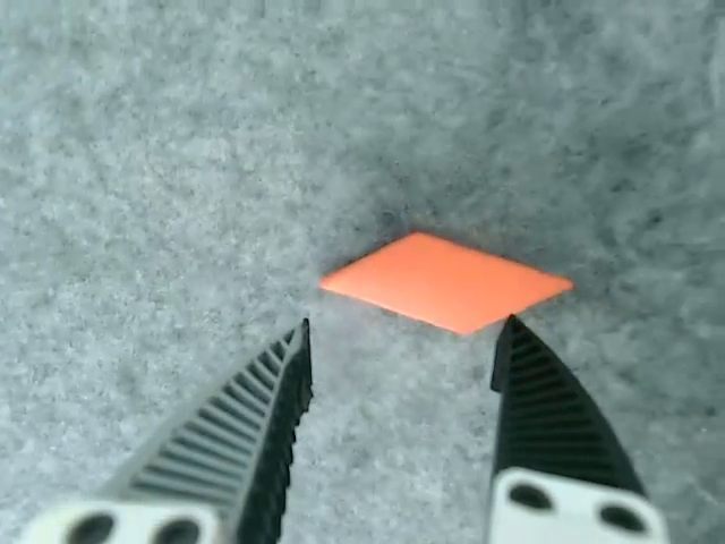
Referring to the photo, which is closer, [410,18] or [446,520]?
[410,18]

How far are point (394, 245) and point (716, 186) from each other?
0.096 meters

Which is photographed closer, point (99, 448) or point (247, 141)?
point (247, 141)

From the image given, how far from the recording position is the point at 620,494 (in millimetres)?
73

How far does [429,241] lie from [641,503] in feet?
0.308

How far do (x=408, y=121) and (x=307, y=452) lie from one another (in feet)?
0.378

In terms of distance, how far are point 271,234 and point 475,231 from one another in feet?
0.211

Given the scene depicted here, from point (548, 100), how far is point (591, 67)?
1.5 cm

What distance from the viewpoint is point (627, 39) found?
0.145 m

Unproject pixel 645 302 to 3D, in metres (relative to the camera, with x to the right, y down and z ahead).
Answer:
(0.088, 0.009, 0.159)

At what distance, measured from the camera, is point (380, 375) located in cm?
17.1

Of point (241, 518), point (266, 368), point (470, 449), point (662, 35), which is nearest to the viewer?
point (241, 518)

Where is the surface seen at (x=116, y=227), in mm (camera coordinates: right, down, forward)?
(-79, -15, 166)

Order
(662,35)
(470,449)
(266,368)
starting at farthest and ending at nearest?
(470,449)
(662,35)
(266,368)

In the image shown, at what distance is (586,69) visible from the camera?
0.147 meters

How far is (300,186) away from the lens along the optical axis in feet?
0.521

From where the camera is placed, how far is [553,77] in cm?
14.8

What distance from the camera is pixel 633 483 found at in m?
0.078

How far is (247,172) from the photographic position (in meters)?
0.159

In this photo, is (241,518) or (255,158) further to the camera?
(255,158)

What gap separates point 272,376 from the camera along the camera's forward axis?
0.342 feet

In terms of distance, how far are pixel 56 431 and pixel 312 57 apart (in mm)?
157

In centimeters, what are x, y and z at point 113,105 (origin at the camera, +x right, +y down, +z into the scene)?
(-7.6, -5.1, 15.7)
